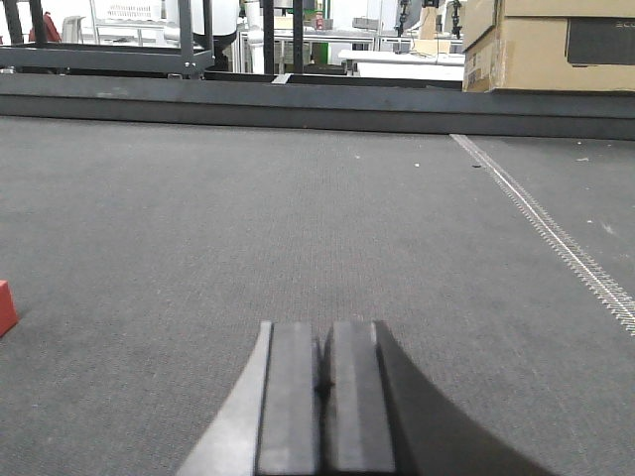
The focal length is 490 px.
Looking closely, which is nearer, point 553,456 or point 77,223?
point 553,456

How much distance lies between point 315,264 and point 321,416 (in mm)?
360

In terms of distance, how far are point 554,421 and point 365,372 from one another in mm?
238

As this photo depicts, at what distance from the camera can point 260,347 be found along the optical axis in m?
0.101

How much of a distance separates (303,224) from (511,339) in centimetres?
24.7

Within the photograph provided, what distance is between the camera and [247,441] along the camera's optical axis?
7.6 centimetres

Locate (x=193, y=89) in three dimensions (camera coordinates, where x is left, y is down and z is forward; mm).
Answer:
(230, -244, 910)

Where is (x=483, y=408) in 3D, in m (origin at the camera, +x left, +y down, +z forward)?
(-0.096, 0.109, 0.287)

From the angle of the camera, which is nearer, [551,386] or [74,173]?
[551,386]

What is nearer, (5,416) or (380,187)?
(5,416)

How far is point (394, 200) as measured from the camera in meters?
0.596

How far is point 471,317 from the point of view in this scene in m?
0.372

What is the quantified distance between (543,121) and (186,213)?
67.8 centimetres

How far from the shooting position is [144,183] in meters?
0.633

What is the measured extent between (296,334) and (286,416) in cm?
2.3

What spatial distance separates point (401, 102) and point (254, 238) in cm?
51.7

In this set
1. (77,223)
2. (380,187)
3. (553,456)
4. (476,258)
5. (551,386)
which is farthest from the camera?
(380,187)

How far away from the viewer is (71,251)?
0.459 m

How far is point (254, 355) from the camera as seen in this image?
99mm

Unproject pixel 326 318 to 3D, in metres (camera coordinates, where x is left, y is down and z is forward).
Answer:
(-0.006, 0.073, 0.368)

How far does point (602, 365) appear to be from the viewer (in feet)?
1.065

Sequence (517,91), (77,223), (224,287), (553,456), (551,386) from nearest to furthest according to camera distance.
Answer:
(553,456) → (551,386) → (224,287) → (77,223) → (517,91)

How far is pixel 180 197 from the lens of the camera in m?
0.592
